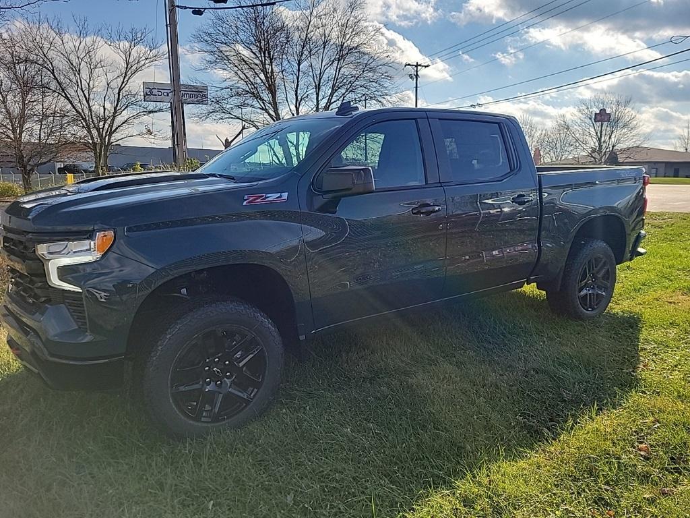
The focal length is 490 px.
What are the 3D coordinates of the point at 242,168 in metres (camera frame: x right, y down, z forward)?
(-0.74, -0.66, 3.53)

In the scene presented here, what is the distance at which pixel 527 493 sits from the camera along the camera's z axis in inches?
93.8

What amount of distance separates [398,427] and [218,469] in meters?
1.05

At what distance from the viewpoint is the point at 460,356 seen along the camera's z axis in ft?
12.9

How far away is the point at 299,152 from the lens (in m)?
3.26

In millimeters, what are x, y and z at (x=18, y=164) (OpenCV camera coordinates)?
(-13159, -3789, 19578)

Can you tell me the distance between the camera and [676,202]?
1934 cm

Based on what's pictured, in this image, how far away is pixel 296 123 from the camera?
12.4 feet

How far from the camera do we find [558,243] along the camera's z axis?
172 inches

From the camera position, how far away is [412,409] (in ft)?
10.2

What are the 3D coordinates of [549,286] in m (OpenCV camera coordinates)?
(1.93, 0.26, 4.59)

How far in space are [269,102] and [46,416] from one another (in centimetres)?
2502

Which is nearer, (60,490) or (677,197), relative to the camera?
(60,490)

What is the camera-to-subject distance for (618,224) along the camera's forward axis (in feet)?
16.0

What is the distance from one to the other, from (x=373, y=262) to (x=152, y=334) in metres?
1.43

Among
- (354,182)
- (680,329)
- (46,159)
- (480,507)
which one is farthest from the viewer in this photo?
(46,159)

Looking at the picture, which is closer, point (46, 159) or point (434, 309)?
point (434, 309)

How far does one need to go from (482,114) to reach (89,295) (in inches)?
131

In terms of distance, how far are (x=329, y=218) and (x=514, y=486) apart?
5.86 feet

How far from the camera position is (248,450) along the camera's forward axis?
2.70m

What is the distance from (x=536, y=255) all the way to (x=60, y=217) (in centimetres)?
358

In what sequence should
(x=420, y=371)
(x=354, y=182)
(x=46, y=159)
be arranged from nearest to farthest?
(x=354, y=182) < (x=420, y=371) < (x=46, y=159)
